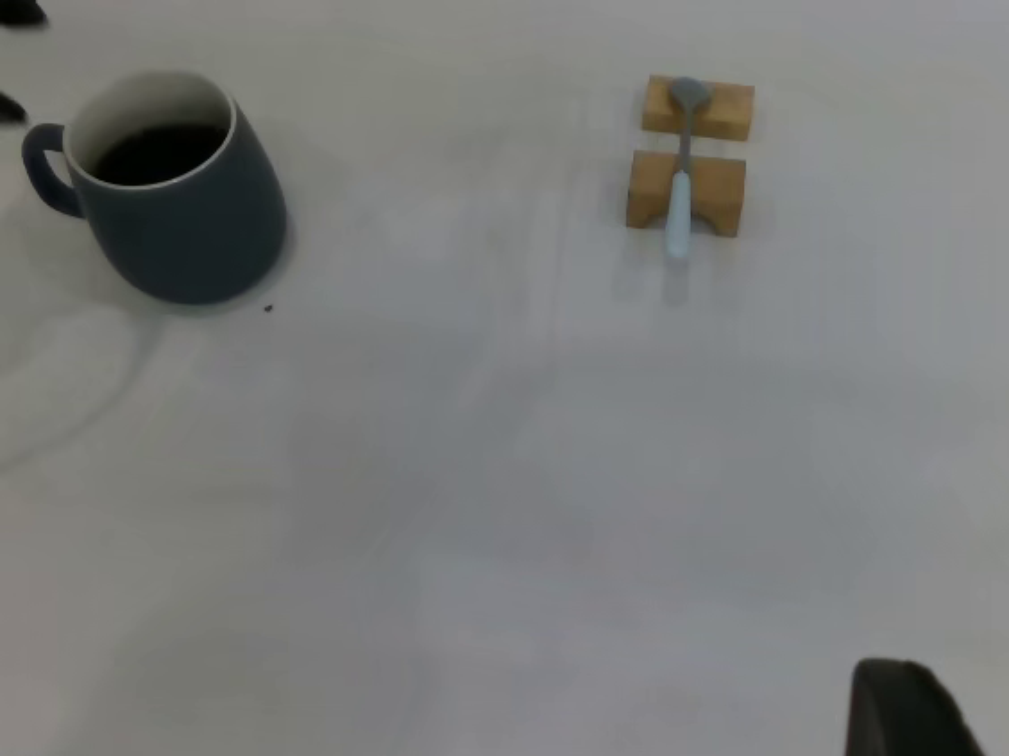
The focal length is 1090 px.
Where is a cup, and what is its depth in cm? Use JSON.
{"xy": [179, 215], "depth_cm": 50.0}
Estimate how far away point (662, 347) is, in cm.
54.8
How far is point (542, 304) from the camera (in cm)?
56.1
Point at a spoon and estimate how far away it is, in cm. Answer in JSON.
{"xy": [678, 215], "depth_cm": 54.8}
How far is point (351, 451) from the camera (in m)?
0.518
